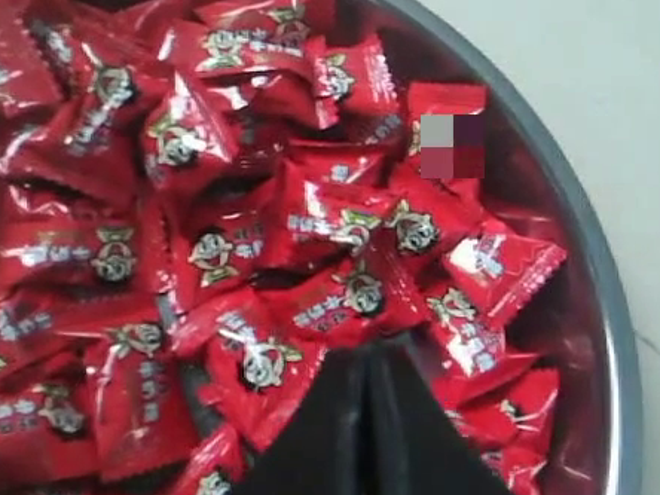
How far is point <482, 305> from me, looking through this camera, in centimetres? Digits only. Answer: 20.5
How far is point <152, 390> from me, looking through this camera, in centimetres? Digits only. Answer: 18.5
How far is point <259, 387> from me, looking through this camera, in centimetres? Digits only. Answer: 18.4
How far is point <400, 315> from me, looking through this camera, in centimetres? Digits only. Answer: 20.5
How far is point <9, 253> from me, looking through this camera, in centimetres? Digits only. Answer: 18.8
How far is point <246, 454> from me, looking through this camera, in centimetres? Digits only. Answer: 18.7
